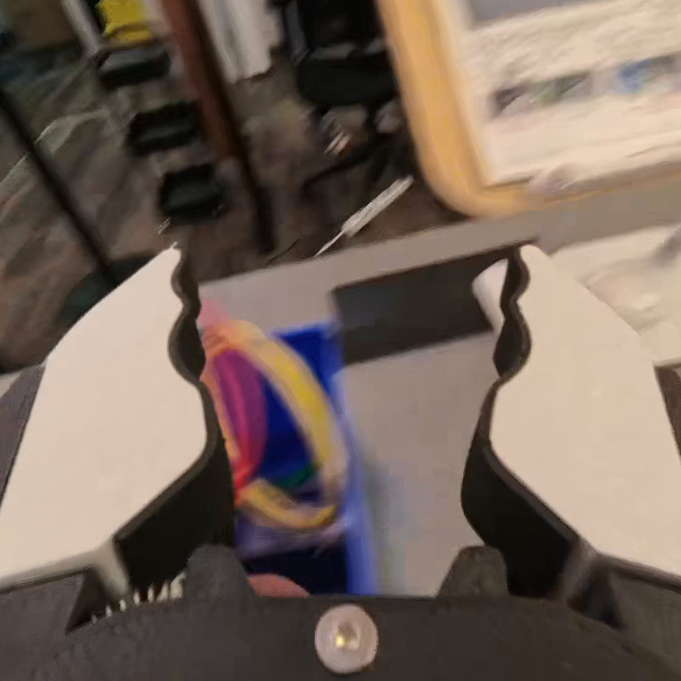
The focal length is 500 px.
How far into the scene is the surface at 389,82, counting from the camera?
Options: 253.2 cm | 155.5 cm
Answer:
155.5 cm
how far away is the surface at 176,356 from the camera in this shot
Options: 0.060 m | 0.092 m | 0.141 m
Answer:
0.092 m
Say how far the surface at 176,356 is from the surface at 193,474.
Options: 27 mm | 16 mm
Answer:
27 mm
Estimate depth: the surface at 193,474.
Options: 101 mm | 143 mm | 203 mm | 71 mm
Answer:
71 mm
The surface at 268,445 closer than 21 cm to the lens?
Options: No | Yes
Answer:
No
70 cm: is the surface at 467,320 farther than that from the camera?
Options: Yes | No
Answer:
No
